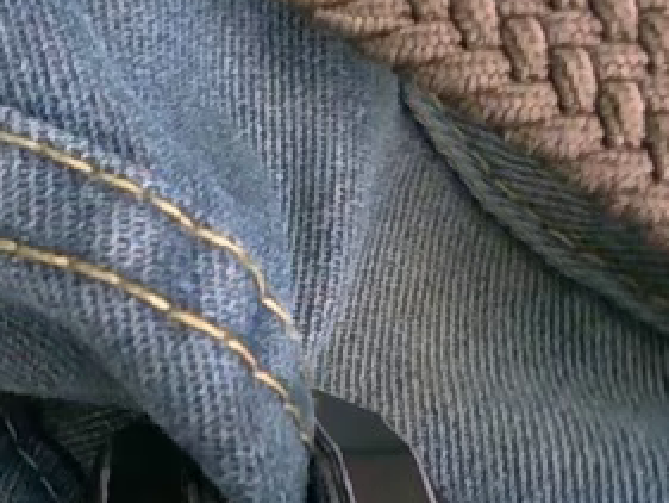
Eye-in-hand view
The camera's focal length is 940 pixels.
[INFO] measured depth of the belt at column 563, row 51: 9.8 cm.
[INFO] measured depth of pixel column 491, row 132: 10.1 cm.
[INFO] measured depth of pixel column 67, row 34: 7.2 cm.
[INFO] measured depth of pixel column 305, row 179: 10.3 cm.
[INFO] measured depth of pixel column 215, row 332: 6.7 cm.
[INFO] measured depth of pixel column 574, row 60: 9.8 cm.
